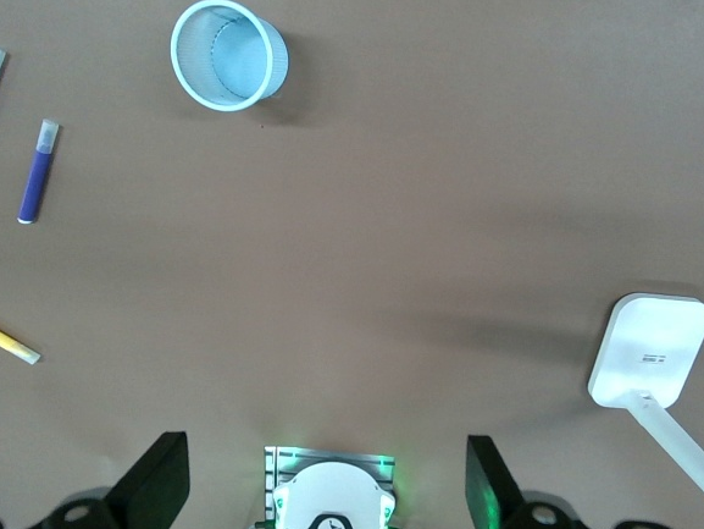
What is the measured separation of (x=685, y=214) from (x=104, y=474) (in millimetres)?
895

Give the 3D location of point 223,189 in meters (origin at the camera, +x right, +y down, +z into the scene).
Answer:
(-0.150, -0.087, 0.560)

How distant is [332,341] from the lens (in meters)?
0.630

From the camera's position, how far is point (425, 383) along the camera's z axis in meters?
0.647

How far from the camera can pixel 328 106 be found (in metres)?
0.520

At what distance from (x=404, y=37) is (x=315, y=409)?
1.611 feet

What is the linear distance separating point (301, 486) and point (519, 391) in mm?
338

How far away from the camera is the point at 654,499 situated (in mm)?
707

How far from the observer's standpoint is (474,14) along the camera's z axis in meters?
0.478

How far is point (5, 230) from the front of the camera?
59.3 centimetres

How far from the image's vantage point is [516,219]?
556 mm

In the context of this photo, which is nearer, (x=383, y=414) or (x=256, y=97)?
(x=256, y=97)

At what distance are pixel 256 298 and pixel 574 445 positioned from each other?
504 millimetres

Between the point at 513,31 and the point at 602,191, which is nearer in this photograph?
the point at 513,31

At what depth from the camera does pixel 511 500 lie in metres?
0.112

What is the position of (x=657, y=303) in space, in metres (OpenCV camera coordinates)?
(0.377, 0.048, 0.569)

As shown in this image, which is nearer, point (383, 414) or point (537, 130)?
point (537, 130)

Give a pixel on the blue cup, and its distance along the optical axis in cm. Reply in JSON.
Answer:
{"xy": [225, 55], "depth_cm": 50.1}
